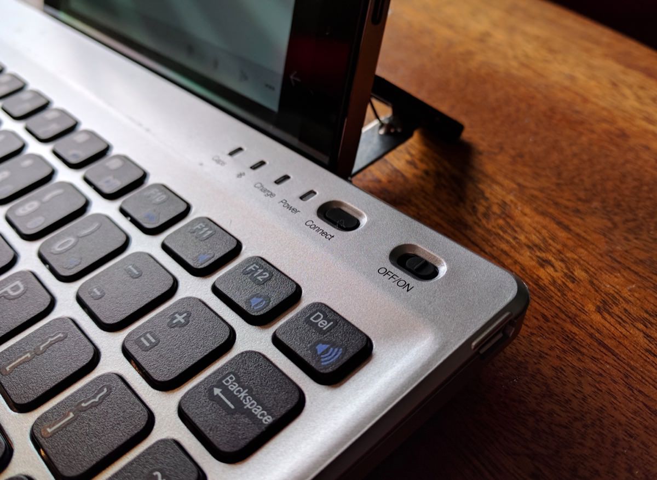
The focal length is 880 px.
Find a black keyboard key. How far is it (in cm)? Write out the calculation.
Pixel: (241, 406)
Edges: (192, 431), (291, 380)
Apparent size = √((291 − 192)² + (431 − 380)²) = 111 px
Actual size ≈ 1.5 cm
Distance = focal length × actual size ÷ apparent size = 880 × 1.5 ÷ 111 = 11.9 cm
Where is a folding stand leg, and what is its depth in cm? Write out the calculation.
Pixel: (400, 124)
Edges: (361, 138), (438, 111)
Apparent size = √((438 − 361)² + (138 − 111)²) = 82 px
Actual size ≈ 1.6 cm
Distance = focal length × actual size ÷ apparent size = 880 × 1.6 ÷ 82 = 17.2 cm
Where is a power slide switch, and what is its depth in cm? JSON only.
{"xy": [418, 266], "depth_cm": 13.1}
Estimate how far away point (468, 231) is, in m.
0.161
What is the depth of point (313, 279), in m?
0.130
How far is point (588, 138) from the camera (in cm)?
18.3
